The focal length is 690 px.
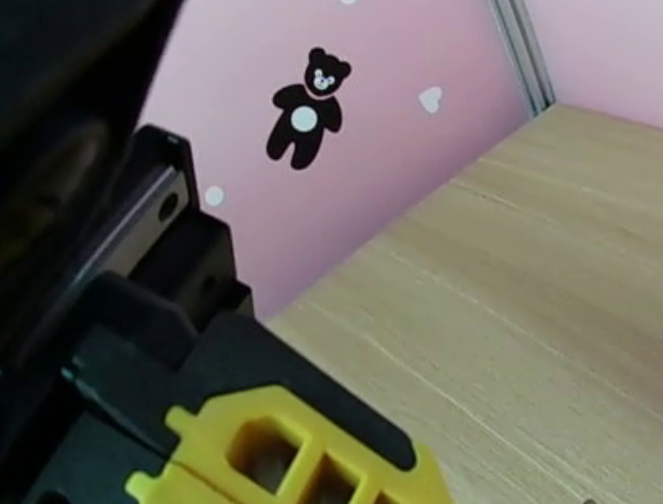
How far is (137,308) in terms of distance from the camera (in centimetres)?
10.5

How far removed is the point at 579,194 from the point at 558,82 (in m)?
0.269

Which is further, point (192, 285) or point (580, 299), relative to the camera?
point (580, 299)

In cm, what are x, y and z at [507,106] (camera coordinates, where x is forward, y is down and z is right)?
(92.8, -20.9, 24.0)

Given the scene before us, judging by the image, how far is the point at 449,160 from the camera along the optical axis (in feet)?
2.993

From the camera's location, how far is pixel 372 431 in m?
0.106

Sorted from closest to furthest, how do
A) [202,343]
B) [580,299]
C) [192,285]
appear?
[202,343] < [192,285] < [580,299]

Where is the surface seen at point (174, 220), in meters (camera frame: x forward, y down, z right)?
(0.136, -0.007, -0.032)

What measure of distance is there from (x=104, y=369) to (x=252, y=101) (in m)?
0.704

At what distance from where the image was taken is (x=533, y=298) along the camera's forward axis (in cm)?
61.2

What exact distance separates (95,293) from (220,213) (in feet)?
2.284

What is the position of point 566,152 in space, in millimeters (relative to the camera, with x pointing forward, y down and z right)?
(787, -126, 277)

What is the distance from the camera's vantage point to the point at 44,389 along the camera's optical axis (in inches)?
3.79

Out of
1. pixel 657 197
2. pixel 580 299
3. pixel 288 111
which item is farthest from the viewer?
pixel 288 111

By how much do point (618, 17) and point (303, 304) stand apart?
1.644ft

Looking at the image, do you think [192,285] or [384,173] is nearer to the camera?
[192,285]

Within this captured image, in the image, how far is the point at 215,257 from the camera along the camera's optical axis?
142mm

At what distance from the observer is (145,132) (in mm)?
125

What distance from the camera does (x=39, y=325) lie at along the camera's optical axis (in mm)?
103

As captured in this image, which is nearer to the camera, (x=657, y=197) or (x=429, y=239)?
(x=657, y=197)

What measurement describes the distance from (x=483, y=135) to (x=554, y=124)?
0.358 ft

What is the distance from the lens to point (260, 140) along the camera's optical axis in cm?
79.1

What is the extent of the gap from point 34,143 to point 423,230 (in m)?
0.741
